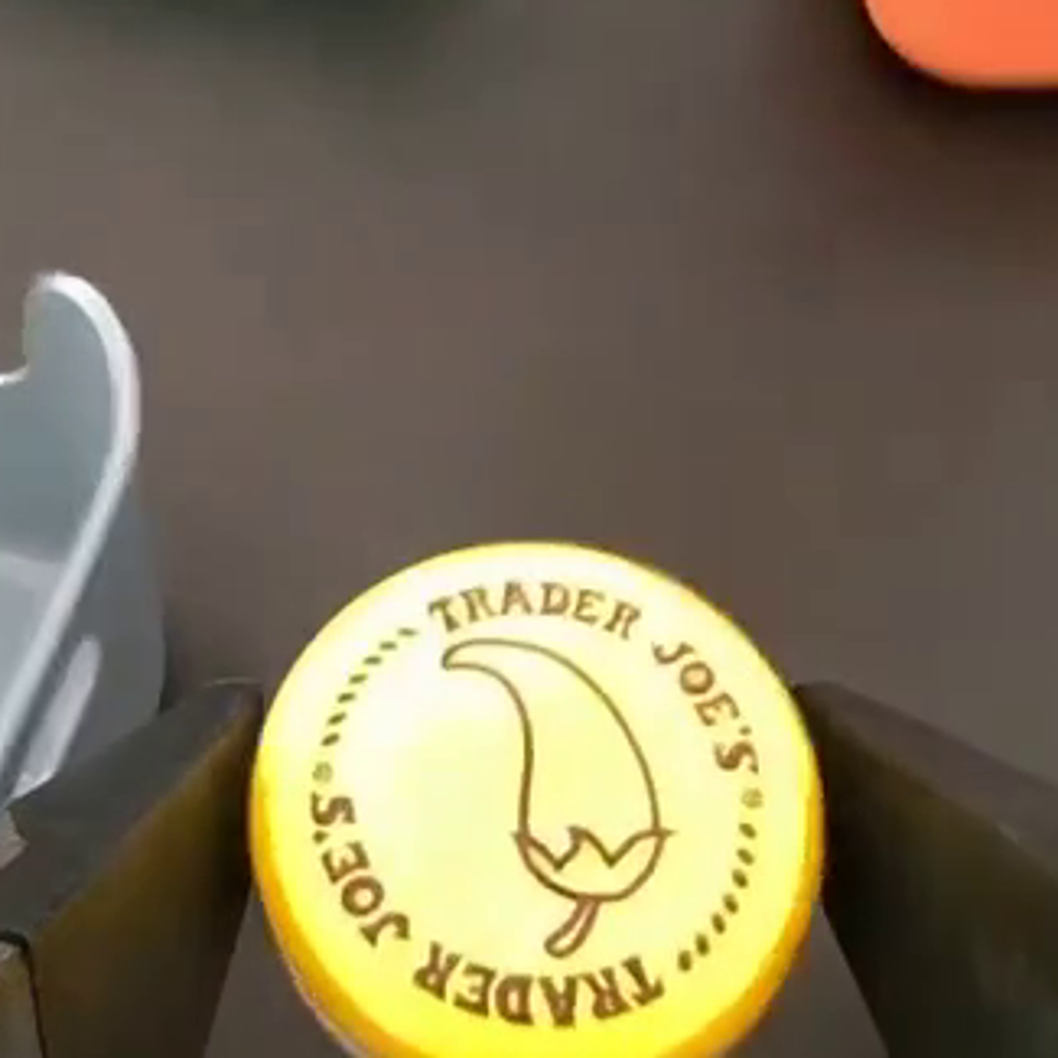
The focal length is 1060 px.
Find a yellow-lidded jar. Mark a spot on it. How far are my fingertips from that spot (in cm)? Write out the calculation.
Where the fingertips would meet: at (526, 745), depth ≈ 11.0 cm
Yellow-lidded jar: at (538, 828), depth ≈ 8.4 cm
Forward = object depth - fingertip depth = 8.4 - 11.0 = -2.6 cm
Right of the fingertips ≈ -0.1 cm
Down from the fingertips ≈ 0.2 cm
Straight-line distance = √(forward² + right² + down²) = √((-2.6)² + (-0.1)² + 0.2²) = 2.6 cm
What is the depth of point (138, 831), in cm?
7.4
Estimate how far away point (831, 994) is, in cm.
17.9
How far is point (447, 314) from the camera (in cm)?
25.3
